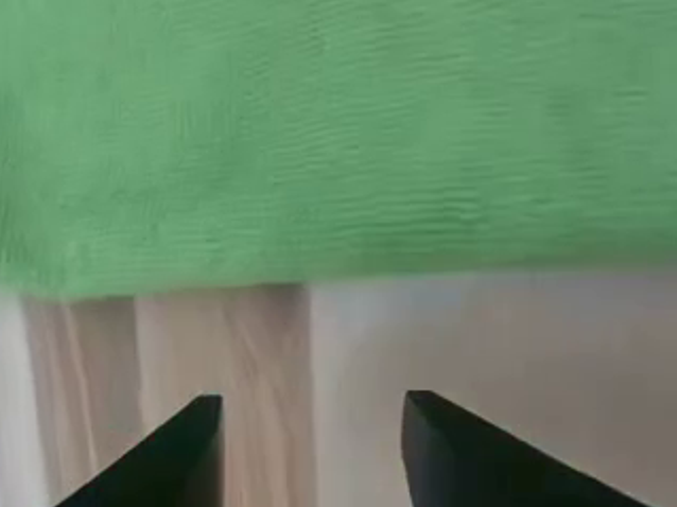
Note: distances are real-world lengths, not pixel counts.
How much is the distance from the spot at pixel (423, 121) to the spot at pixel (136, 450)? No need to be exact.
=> 70mm
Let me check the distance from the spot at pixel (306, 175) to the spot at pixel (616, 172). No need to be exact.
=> 49mm
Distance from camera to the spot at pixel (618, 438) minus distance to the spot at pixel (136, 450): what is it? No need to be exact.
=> 32mm
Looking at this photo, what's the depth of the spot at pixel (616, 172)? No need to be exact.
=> 106mm
